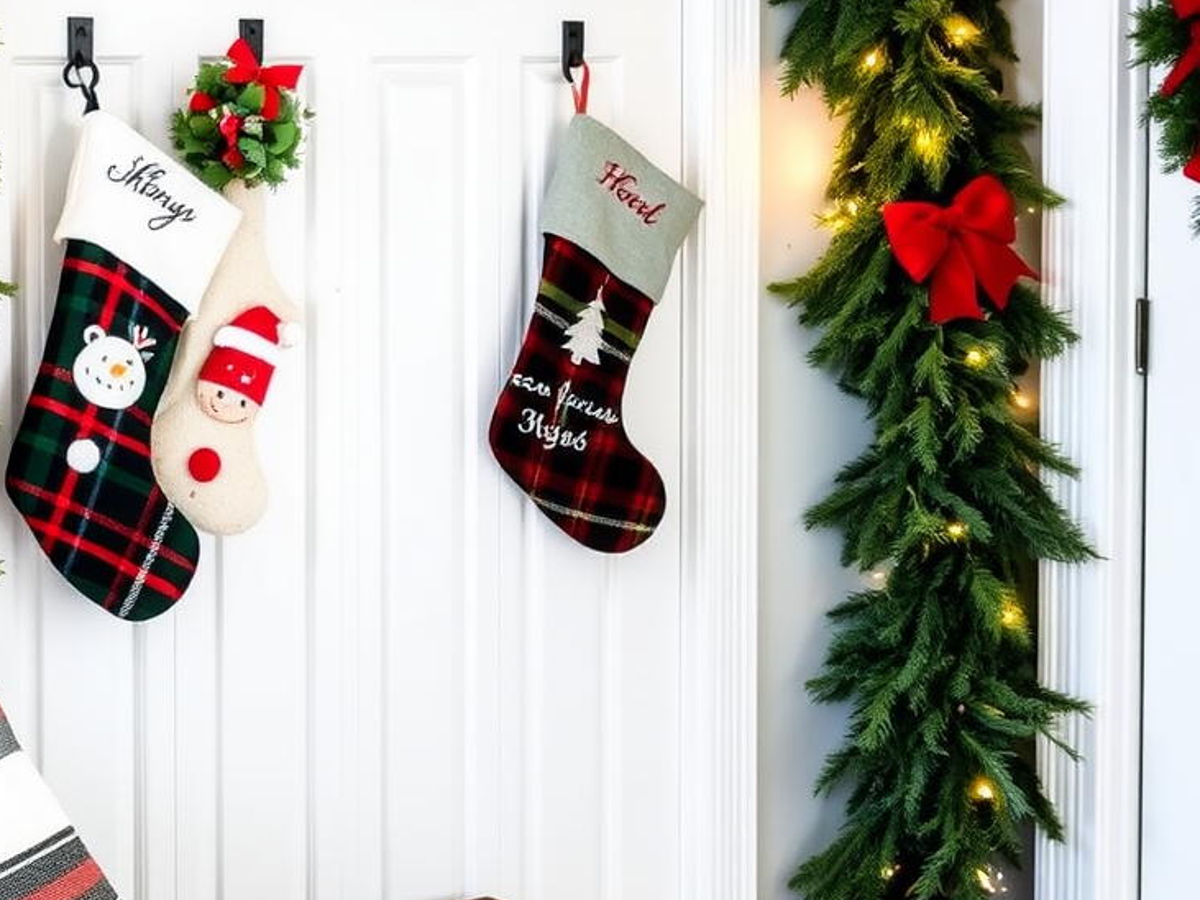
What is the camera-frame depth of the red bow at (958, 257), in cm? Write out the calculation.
Edges: (965, 185), (1002, 308)
True size across the view: about 16.8 cm
Size in pixels = sqrt((1002 - 965)^2 + (308 - 185)^2) = 128 px
Focal length: about 2530 px
Distance from the camera = focal length * true size / size in pixels = 2530 * 16.8 / 128 = 332.1 cm
